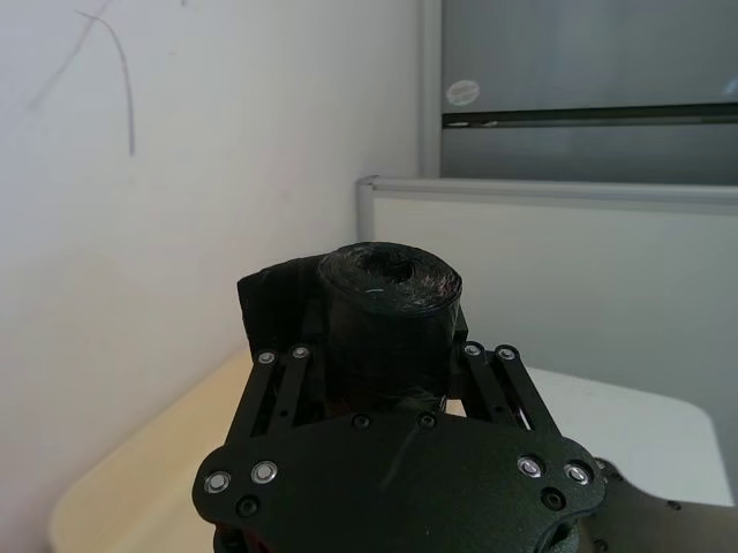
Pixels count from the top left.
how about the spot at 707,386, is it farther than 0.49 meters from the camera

yes

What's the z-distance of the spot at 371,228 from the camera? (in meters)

roughly 0.867 meters

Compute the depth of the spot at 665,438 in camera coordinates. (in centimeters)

roughly 58.6 centimeters

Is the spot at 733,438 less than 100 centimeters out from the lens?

yes

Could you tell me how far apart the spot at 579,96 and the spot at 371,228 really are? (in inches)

roughly 21.3 inches

